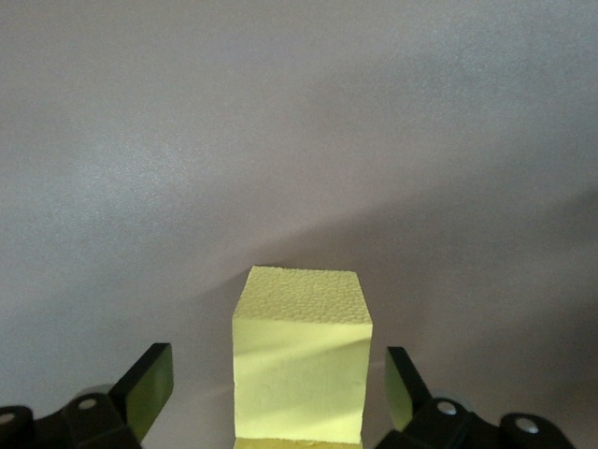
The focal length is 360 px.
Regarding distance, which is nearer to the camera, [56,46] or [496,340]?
[56,46]

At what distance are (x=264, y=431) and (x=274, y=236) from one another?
0.098 metres

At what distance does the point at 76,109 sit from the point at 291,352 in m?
0.168

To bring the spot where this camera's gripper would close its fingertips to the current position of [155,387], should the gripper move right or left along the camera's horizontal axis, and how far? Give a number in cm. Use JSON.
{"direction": "left", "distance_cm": 4.4}

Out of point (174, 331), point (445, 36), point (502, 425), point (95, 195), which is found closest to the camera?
point (502, 425)

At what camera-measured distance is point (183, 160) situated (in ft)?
0.644

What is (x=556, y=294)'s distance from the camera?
0.693ft

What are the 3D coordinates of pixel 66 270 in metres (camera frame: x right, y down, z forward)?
(-0.140, 0.025, 0.214)

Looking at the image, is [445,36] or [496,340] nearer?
[445,36]

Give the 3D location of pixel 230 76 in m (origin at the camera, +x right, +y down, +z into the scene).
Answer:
(-0.037, -0.078, 0.185)

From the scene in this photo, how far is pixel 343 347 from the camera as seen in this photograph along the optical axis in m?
0.155

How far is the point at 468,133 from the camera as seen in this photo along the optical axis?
190 mm

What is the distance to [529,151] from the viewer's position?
19.2 centimetres

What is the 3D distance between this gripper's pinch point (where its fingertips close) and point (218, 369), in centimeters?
8.2

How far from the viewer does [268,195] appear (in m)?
0.200

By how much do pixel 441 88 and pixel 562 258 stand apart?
120 millimetres

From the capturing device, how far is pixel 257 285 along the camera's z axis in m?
0.185

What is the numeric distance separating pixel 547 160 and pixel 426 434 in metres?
0.167

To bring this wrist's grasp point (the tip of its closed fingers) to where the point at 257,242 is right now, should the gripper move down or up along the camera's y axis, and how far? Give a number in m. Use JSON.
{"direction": "up", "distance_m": 0.054}

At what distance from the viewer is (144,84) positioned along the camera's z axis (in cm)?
18.7

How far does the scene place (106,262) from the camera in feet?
0.695

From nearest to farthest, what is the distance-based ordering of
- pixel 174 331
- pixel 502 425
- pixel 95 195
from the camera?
pixel 502 425 → pixel 95 195 → pixel 174 331

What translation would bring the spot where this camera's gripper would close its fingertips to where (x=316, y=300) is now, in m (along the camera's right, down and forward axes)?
(0.017, -0.028, 0.008)

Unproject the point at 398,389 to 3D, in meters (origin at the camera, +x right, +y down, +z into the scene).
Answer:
(0.034, 0.057, 0.129)

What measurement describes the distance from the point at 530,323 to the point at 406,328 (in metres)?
0.074

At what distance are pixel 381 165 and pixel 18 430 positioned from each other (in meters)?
0.177
